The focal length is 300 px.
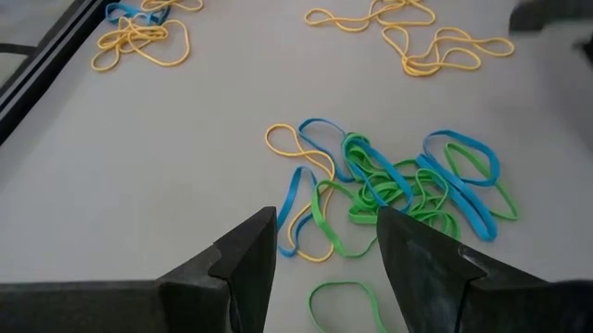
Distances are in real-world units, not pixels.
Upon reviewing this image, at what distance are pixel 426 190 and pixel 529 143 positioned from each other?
113 millimetres

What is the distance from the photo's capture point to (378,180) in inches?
9.76

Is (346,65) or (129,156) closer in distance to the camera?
(129,156)

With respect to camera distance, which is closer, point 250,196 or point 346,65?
point 250,196

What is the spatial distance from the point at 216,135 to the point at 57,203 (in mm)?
145

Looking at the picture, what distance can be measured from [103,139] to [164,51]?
12.8 centimetres

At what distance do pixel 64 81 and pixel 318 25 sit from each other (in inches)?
11.55

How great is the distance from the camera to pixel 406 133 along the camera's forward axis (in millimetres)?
277

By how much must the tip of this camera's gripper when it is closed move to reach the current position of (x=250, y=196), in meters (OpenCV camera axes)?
(-0.051, 0.004, 0.142)

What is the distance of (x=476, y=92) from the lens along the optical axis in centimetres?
29.9

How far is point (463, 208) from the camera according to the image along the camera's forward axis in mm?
231

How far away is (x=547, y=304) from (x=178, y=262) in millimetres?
230

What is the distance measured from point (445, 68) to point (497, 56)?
6.3 centimetres

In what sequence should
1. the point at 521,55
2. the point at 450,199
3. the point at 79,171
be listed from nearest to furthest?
the point at 450,199 → the point at 79,171 → the point at 521,55

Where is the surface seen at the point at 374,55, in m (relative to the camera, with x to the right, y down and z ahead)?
(0.084, -0.126, 0.331)

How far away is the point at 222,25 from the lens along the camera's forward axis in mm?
366

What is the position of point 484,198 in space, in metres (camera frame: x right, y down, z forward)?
(0.151, 0.024, 0.243)

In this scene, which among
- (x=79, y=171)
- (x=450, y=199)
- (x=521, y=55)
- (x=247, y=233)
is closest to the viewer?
(x=247, y=233)

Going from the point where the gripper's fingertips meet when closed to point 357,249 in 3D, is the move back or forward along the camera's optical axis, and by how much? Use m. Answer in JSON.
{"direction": "forward", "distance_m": 0.117}

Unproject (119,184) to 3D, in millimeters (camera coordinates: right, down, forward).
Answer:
(-158, 14, 261)

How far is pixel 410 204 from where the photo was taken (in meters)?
0.23

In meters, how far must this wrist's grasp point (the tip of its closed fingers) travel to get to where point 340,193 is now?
0.14

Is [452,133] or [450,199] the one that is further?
[452,133]

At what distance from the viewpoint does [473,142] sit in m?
0.27

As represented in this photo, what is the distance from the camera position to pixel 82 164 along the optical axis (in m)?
0.27

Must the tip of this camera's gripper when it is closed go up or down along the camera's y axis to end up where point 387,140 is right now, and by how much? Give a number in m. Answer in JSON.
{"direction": "up", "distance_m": 0.045}

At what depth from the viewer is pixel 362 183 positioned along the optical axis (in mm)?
250
